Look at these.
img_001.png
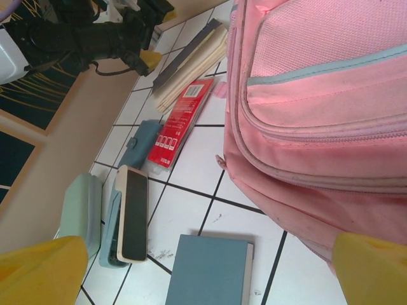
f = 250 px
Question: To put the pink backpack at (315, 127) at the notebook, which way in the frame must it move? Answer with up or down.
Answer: Down.

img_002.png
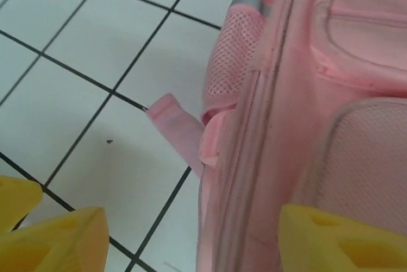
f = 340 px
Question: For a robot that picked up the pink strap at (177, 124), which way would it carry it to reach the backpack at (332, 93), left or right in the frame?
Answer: Right.

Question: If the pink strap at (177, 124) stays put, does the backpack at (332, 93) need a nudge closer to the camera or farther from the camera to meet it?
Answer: Farther.

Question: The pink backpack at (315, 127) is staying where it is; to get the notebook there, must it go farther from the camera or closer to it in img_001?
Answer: Closer.

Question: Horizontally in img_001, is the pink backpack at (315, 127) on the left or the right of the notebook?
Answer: Right.

